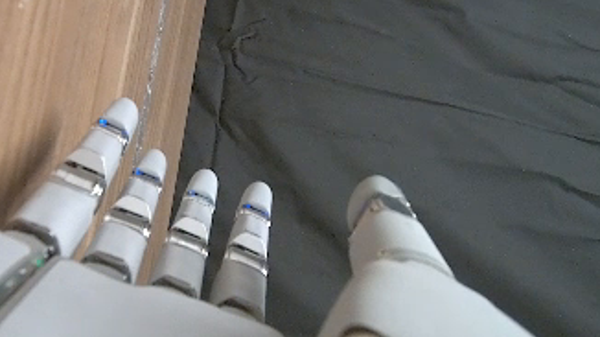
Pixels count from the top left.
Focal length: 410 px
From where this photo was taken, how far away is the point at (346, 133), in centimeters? 68.9
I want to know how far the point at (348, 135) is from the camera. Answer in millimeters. 689
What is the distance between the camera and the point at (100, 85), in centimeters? 23.0
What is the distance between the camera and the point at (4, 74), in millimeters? 130
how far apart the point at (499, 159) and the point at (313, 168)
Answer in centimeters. 30.8
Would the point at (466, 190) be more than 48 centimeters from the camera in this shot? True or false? True
